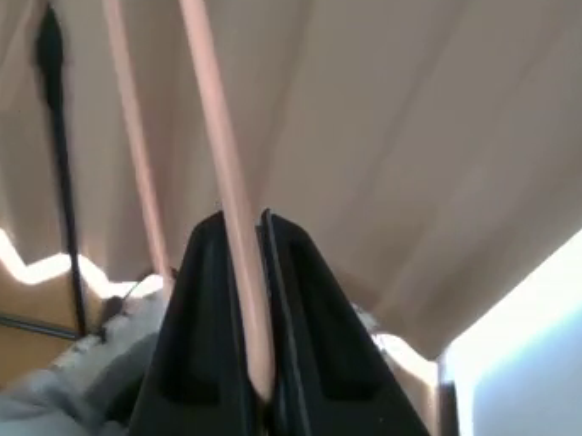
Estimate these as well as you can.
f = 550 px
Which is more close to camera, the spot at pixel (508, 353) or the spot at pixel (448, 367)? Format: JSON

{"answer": "spot at pixel (508, 353)"}

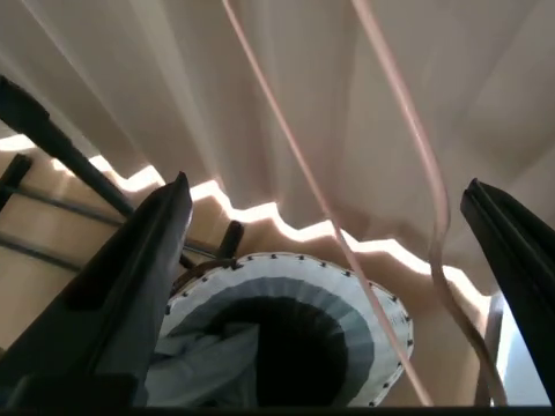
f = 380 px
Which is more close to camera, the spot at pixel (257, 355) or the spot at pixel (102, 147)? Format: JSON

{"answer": "spot at pixel (257, 355)"}

